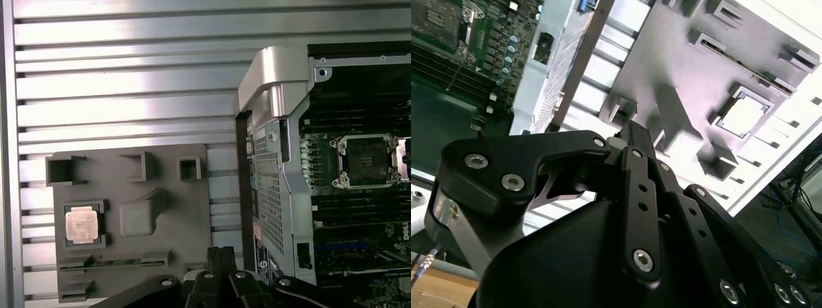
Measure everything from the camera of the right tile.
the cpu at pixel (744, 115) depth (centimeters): 34.2
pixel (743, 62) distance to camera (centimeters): 32.1
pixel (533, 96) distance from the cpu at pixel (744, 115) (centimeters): 28.2
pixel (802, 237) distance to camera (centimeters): 168.7
